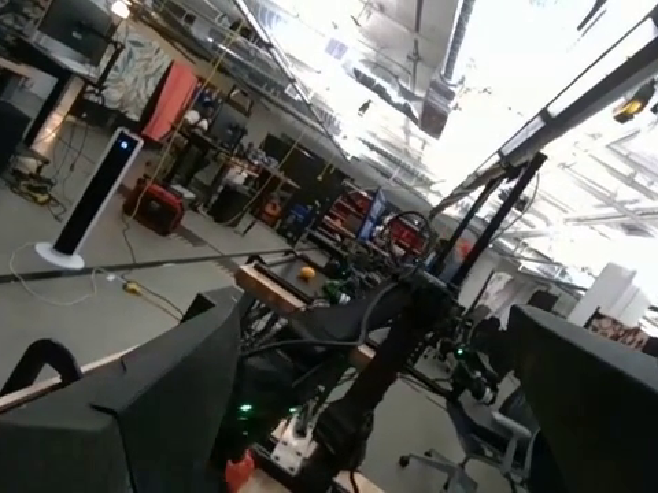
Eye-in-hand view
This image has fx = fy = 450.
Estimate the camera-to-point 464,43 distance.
Approx. 11.3 ft
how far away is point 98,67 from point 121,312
Approx. 7.6 ft
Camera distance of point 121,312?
Approx. 8.8 ft
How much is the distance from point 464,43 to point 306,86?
Approx. 8.3 ft
